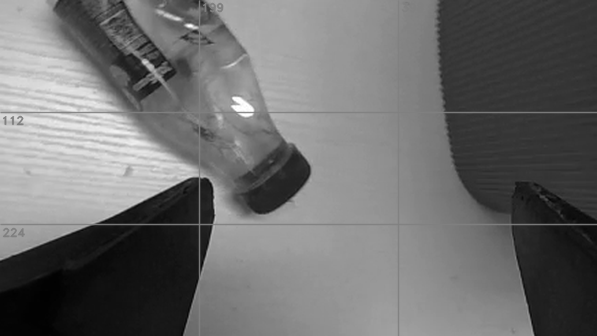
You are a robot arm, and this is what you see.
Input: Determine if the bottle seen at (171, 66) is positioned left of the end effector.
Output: Yes.
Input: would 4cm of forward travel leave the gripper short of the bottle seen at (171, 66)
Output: Yes.
